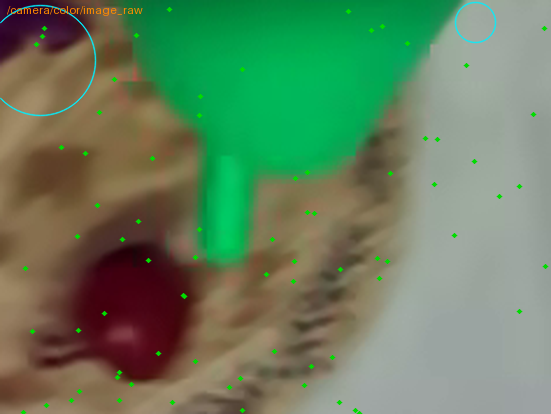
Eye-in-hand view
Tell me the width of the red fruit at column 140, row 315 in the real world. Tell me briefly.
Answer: That'd be about 4.8 centimeters.
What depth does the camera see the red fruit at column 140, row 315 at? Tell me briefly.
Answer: Estimated at 34.3 centimeters.
